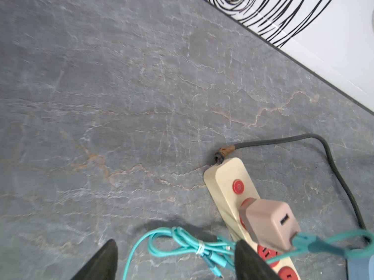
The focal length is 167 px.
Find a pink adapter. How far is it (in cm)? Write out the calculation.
Location: (267, 222)
Opposite edges: (260, 245), (277, 200)
Size in the image = sqrt((277 - 260)**2 + (245 - 200)**2) = 48 px
True size ~ 4.8 cm
Distance from the camera = focal length * true size / size in the image = 167 * 4.8 / 48 = 16.7 cm
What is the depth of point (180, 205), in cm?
20.4
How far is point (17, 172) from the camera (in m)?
0.157
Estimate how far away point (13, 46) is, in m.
0.174
